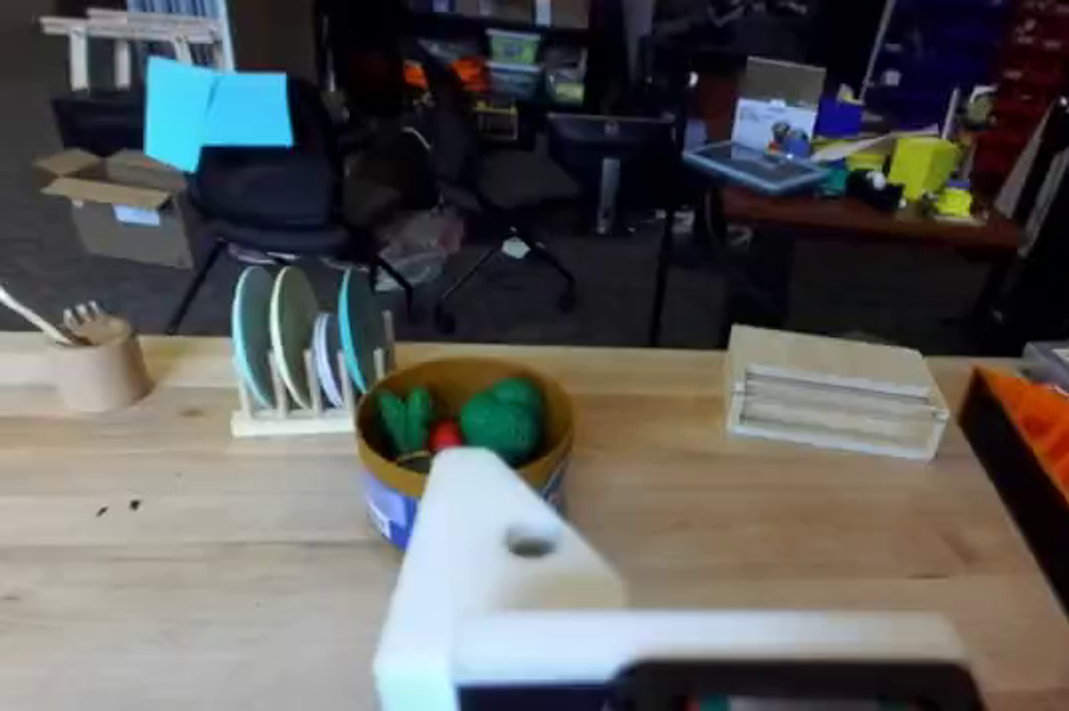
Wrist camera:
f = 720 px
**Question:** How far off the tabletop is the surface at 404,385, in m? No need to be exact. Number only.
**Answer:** 0.09

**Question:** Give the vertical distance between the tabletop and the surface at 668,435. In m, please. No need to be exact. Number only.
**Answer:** 0.00

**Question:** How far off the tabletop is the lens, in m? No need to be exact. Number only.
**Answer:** 0.37

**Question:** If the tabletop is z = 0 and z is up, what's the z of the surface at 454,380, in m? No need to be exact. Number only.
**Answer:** 0.08

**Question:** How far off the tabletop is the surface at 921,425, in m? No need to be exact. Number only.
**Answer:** 0.03

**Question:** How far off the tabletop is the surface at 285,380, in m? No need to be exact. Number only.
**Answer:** 0.06

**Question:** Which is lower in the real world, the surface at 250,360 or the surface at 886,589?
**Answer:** surface at 886,589

